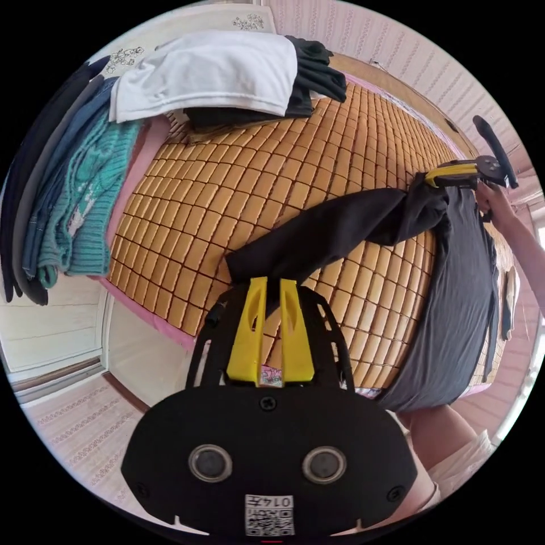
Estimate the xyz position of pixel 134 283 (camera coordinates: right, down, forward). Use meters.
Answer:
(-0.221, 0.008, 0.193)

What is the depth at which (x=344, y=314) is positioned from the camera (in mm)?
192

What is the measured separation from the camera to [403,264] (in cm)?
20.1

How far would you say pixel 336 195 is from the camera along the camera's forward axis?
7.89 inches

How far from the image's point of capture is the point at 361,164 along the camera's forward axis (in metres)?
0.209

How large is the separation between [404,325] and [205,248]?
12.45 inches

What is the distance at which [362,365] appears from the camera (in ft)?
0.618

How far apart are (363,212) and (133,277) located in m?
0.359

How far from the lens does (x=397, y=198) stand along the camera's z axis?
19.0 cm

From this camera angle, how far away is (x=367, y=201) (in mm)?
190

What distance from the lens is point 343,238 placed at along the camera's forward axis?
18.6 cm

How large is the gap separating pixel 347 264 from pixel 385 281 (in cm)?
6.9

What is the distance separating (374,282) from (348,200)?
0.118 m

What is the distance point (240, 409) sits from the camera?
0.142ft

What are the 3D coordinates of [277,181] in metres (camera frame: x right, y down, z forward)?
(0.003, -0.136, 0.201)

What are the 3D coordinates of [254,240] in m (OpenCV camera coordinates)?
(-0.026, -0.045, 0.190)

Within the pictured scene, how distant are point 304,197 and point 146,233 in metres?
0.245

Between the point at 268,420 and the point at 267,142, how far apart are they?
1.053 ft
